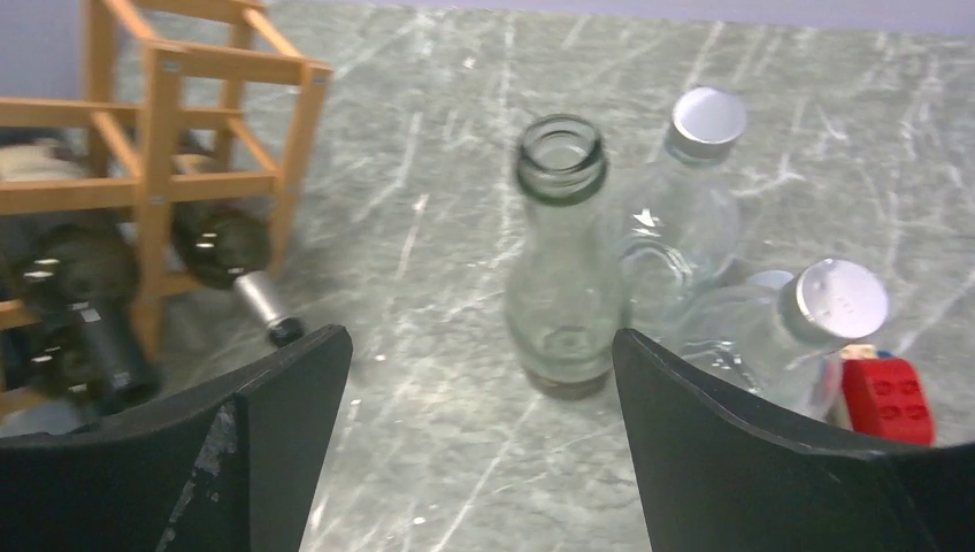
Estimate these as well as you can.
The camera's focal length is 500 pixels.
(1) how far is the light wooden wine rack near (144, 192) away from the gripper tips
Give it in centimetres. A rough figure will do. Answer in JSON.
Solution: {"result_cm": 33}
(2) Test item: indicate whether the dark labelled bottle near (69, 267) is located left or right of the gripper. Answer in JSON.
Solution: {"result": "left"}
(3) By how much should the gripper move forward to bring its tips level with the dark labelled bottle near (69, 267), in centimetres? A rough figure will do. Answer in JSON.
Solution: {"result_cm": 14}
